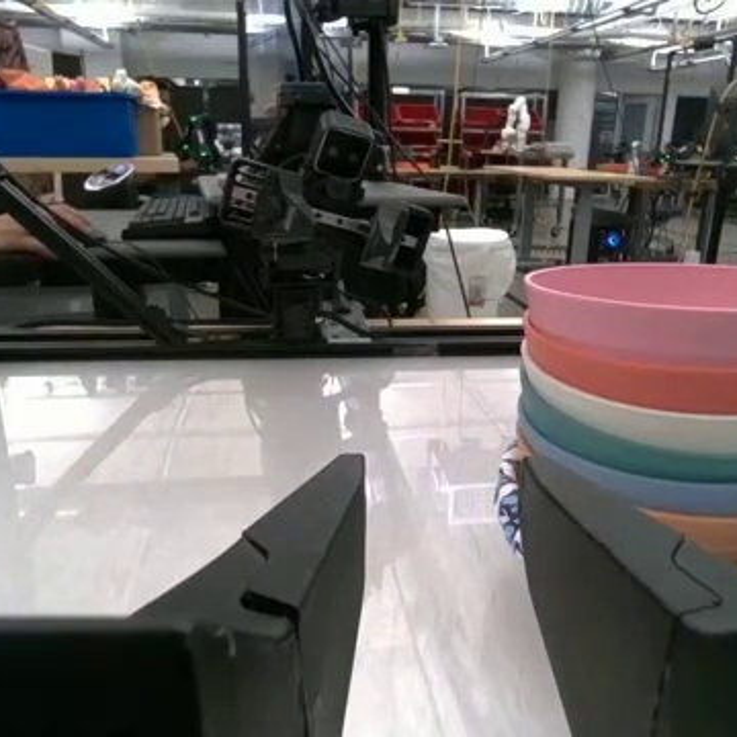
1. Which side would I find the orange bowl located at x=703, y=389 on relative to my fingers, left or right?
Right
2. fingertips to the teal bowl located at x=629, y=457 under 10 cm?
No
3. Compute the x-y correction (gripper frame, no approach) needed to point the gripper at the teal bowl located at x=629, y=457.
Right: 9.5 cm; down: 7.4 cm
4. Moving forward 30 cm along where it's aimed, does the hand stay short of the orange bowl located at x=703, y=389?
No
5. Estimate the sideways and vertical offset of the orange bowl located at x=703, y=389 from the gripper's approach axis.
Right: 11.7 cm; down: 4.1 cm
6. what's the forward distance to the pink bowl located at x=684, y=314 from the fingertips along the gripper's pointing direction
Approx. 14.6 cm
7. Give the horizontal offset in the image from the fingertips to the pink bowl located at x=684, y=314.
Right: 10.6 cm
